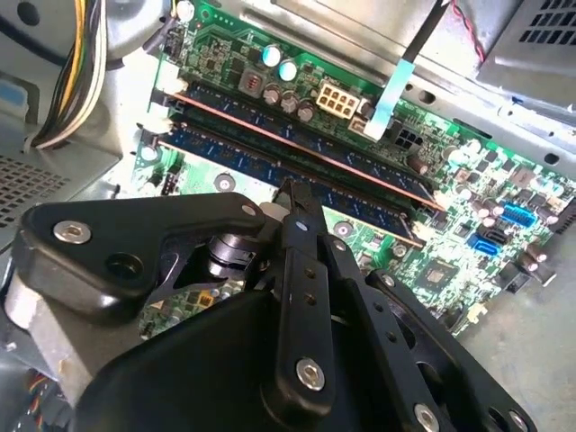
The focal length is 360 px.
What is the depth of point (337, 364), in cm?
7.7
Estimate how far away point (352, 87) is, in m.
0.175
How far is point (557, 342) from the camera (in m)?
0.192
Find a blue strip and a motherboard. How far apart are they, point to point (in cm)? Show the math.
Blue strip: at (374, 130), depth ≈ 16.3 cm
Motherboard: at (433, 204), depth ≈ 17.0 cm
Difference across the image ≈ 4.5 cm
Depth difference = 17.0 − 16.3 = 0.7 cm
Straight-line distance = √(difference across the image² + depth difference²) = √(4.5² + 0.7²) = 4.6 cm
